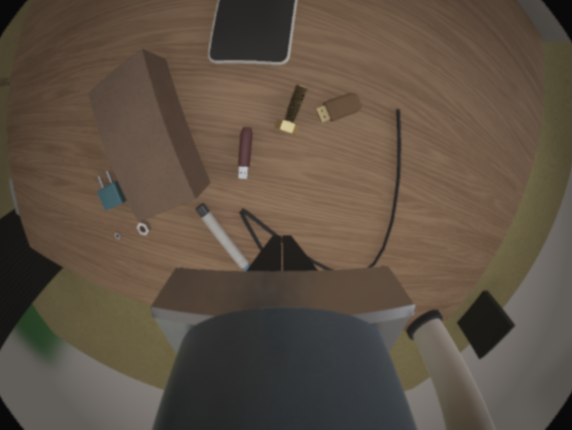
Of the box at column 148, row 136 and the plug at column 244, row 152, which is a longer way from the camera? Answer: the plug
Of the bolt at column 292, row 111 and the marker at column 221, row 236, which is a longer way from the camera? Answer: the marker
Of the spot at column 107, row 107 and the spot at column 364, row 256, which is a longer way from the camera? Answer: the spot at column 364, row 256
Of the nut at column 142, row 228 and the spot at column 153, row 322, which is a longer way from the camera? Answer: the spot at column 153, row 322
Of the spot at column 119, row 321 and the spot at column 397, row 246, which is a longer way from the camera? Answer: the spot at column 119, row 321
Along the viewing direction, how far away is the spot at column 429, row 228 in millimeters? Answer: 246 millimetres
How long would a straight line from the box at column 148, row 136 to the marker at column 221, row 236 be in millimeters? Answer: 129 millimetres
